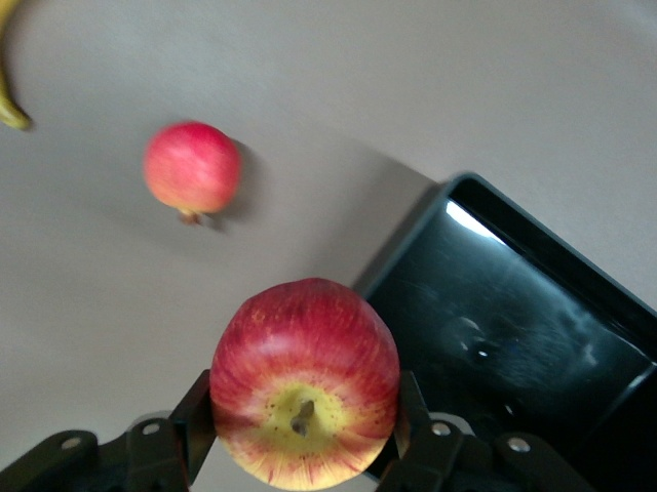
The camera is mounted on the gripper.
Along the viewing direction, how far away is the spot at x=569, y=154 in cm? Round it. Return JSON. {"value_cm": 37}
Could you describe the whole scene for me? A black gripper holds a red and yellow apple above a plain light grey surface. A shiny black tray sits on the right, and a smaller round pinkish-red fruit lies further up on the left. The tip of something yellow and curved, like a banana, pokes in at the upper left corner.
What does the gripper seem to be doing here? It seems to be holding a piece of fruit, perhaps to move it into or out of the black tray.
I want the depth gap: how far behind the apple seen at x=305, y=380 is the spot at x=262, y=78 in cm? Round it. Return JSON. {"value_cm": 23}
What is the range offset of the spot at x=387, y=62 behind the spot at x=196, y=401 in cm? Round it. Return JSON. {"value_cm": 23}
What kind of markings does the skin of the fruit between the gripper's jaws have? Red streaks over yellow
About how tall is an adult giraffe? An adult giraffe usually stands about 4.3 to 5.5 metres tall.
